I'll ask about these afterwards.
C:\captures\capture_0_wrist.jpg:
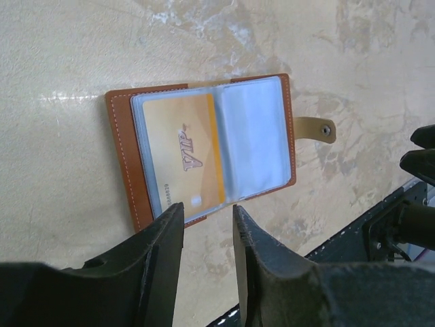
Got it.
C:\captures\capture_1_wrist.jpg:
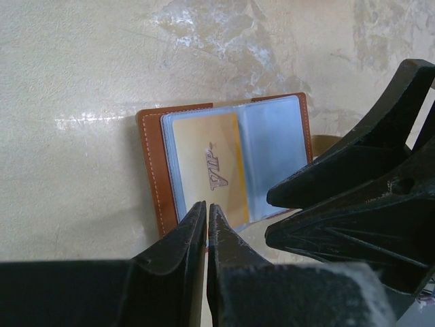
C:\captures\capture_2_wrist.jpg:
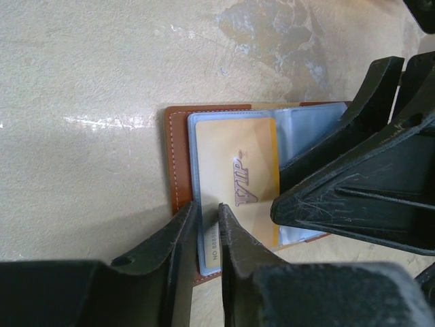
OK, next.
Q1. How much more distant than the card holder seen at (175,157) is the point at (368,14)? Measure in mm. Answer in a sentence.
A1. The depth gap between the card holder seen at (175,157) and the farther point at (368,14) is 96 millimetres.

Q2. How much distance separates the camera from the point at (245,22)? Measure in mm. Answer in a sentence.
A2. From the viewpoint of this photo, the point at (245,22) is 168 millimetres away.

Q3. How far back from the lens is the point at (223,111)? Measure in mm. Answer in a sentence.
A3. The distance from the camera to the point at (223,111) is 153 millimetres.

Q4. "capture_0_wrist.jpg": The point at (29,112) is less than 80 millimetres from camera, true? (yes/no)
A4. no

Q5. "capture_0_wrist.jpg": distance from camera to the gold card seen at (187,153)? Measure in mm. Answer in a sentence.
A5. In camera coordinates, the gold card seen at (187,153) has a depth of 187 millimetres.

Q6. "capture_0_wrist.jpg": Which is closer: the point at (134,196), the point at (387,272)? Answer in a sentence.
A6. Checking the point at (134,196) against the point at (387,272), the one with less depth is the point at (387,272).

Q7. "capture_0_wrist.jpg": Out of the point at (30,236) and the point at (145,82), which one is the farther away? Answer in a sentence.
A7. Of the point at (30,236) and the point at (145,82), the one farther from the camera is the point at (145,82).

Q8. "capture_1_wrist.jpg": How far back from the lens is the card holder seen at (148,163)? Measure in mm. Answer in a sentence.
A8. From where the picture was taken, the card holder seen at (148,163) is about 162 millimetres away.

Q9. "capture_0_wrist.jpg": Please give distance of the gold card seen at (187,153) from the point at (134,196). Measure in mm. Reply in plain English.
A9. Straight-line distance, the gold card seen at (187,153) to the point at (134,196): 46 millimetres.

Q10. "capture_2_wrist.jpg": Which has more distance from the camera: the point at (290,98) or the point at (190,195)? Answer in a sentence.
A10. As for the point at (190,195) and the point at (290,98), the farther away is the point at (290,98).

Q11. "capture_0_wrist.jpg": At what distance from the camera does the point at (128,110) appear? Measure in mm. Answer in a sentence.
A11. The z-distance from the camera to the point at (128,110) is 159 millimetres.

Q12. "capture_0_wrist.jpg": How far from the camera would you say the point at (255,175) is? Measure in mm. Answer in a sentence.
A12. The distance from the camera to the point at (255,175) comes out to 225 millimetres.

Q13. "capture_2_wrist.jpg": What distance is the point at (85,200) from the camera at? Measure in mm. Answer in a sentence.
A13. The distance from the camera to the point at (85,200) comes out to 125 millimetres.

